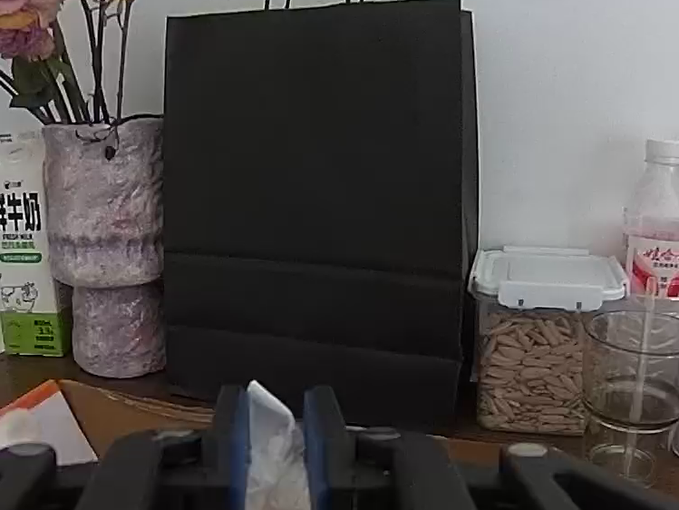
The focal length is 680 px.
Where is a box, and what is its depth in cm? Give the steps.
Location: (34, 306)
Opposite edges: (14, 134), (40, 355)
Apparent size = √((40 − 14)² + (355 − 134)²) = 223 px
Actual size ≈ 23.5 cm
Depth = focal length × actual size / apparent size = 680 × 23.5 / 223 = 71.7 cm
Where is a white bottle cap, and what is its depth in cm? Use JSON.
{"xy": [659, 150], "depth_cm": 47.2}
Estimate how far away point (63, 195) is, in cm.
59.6
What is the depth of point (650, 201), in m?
0.481
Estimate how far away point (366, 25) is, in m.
0.476
